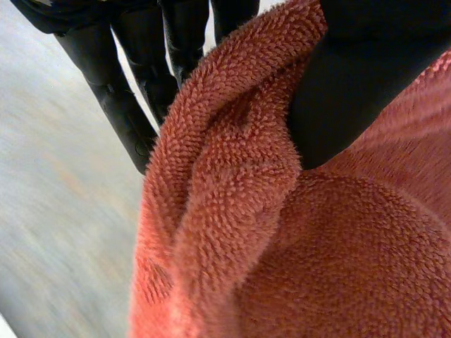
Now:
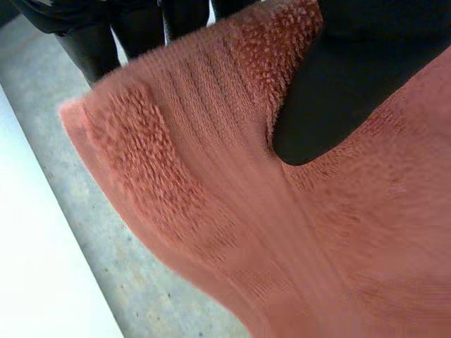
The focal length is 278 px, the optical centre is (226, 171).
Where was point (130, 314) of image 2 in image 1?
out of view
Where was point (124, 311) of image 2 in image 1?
out of view
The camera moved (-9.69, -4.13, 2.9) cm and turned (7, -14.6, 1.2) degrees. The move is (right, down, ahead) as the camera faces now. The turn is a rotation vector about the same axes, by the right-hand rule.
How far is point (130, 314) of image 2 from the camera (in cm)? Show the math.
In image 1: out of view, so can't triangulate
Depth ≈ 54.4 cm
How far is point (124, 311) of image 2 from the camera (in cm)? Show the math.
In image 1: out of view, so can't triangulate
Depth ≈ 54.8 cm
